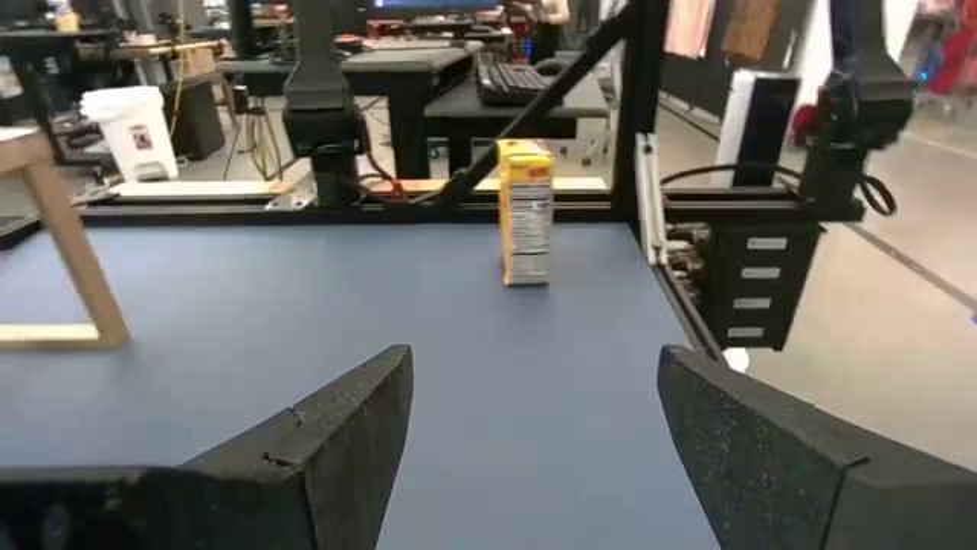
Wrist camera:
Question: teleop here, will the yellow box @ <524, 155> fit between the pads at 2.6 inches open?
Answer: Yep

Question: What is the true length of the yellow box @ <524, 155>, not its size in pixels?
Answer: 13.0 centimetres

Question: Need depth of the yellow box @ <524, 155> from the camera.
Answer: 41.2 centimetres

